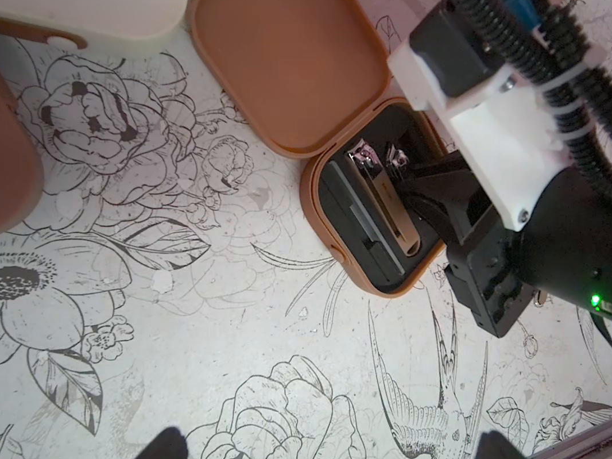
What distance along the pointing axis separates the jaws from the brown case at (290, 47) in centimeters? Answer in a sentence.
Along where the gripper points, the separation between its tips and the brown case at (290, 47) is 20.5 centimeters.

In the wrist camera, up or down from the end effector centerline, how far is the brown case at (290, 47) in centimeters? Answer in a sentence.
Viewed through the wrist-mounted camera, the brown case at (290, 47) is displaced vertically from the gripper's boresight by 7.7 centimeters up.

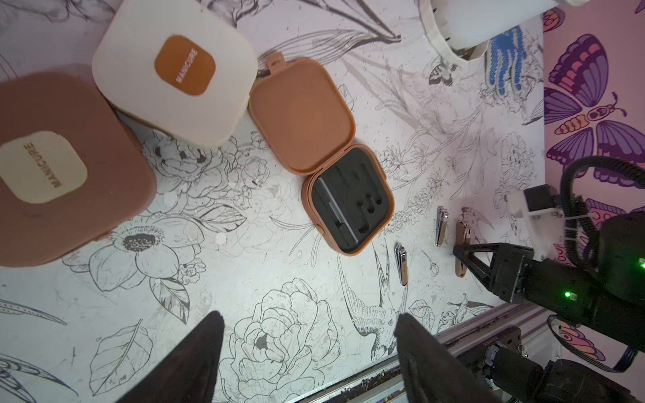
What distance along the pointing axis separates the jaws from the brown case at (301, 115) in centimeters? Answer in a sentence.
Along where the gripper points, the separation between its tips and the brown case at (301, 115) is 21.1 centimeters.

In the wrist camera, up or down from the end effector centerline, how far is the brown case at (301, 115) in centimeters? Answer in a sentence.
Viewed through the wrist-mounted camera, the brown case at (301, 115) is displaced vertically from the gripper's boresight by 5.0 centimeters up.

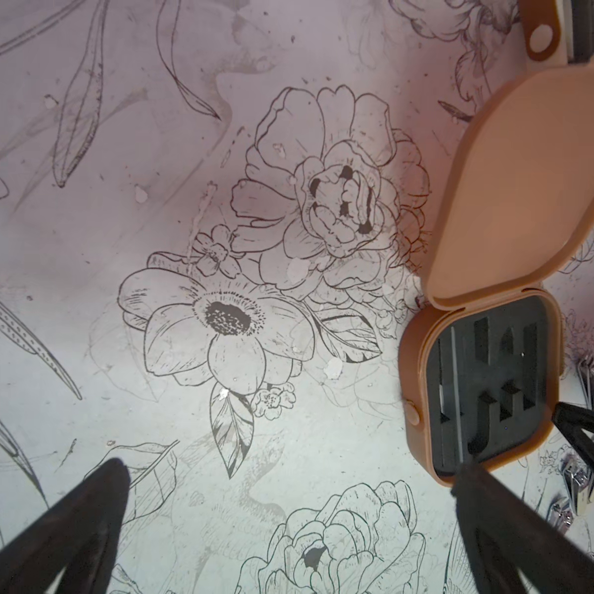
What distance along the pointing axis separates the jaws from the tan case at (555, 137) in centimeters? Answer in a sentence.
Along where the gripper points, the separation between its tips and the tan case at (555, 137) is 9.8 centimeters.

In the wrist camera, up or down from the end effector centerline, how far is the tan case at (555, 137) in centimeters? Answer in a sentence.
Viewed through the wrist-mounted camera, the tan case at (555, 137) is displaced vertically from the gripper's boresight by 7.9 centimeters up.

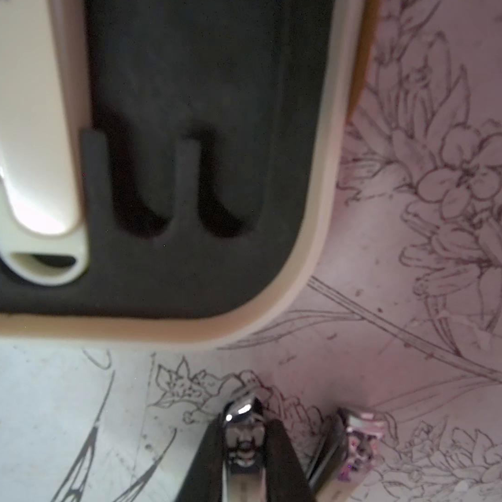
In the wrist camera, up or down from the end effector centerline, how far is the silver nail clipper at (345, 459) in centimeters? Answer in a sentence.
Viewed through the wrist-mounted camera, the silver nail clipper at (345, 459) is displaced vertically from the gripper's boresight by 0.4 centimeters down.

